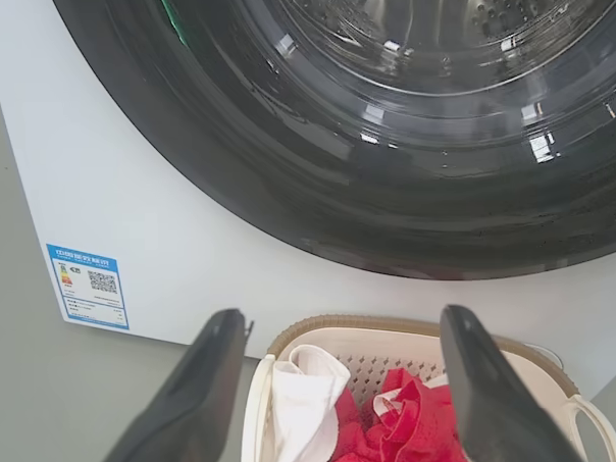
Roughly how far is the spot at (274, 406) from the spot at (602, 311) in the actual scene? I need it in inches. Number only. 11.4
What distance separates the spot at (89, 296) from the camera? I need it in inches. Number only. 20.2
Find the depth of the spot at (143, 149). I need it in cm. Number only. 40.2
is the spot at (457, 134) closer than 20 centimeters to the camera No.
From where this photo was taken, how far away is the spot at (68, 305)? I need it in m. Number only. 0.524
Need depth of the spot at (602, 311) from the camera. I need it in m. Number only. 0.404
